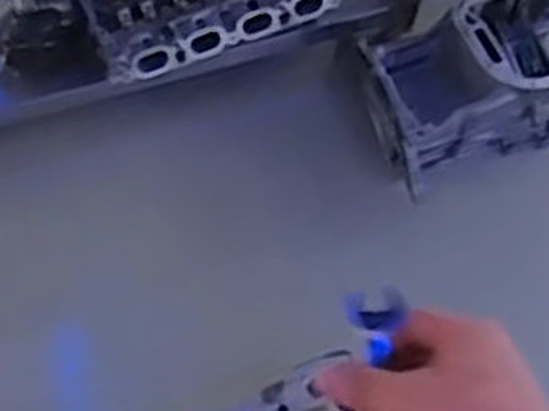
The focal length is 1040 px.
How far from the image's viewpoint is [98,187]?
192.9cm

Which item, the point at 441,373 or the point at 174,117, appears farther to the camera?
the point at 174,117

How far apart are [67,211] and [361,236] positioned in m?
0.55

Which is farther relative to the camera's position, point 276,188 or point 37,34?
point 276,188

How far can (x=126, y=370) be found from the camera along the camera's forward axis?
6.634 feet

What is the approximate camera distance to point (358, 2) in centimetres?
166.7

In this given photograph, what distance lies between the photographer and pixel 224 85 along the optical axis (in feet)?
6.03

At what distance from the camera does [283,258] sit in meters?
1.96

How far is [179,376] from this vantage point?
6.628 ft

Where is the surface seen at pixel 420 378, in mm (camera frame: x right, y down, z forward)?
(67, 79, 483)

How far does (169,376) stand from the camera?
201.6cm

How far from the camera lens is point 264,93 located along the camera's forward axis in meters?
1.83

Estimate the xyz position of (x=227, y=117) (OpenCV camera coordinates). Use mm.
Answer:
(-85, -158, 1869)

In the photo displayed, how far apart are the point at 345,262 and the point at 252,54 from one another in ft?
1.64

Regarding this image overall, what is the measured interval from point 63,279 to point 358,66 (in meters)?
0.72

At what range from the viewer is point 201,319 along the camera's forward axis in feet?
6.54

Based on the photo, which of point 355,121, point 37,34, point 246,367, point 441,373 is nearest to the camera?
point 441,373

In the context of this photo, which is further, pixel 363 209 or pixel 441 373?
pixel 363 209

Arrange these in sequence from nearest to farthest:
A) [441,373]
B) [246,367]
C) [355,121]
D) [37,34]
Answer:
[441,373], [37,34], [355,121], [246,367]

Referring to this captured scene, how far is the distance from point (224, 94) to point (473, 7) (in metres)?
0.47

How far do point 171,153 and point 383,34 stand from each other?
43.7 cm

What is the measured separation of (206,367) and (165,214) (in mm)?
314

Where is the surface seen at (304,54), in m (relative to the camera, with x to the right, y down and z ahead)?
(0.049, -0.254, 1.767)
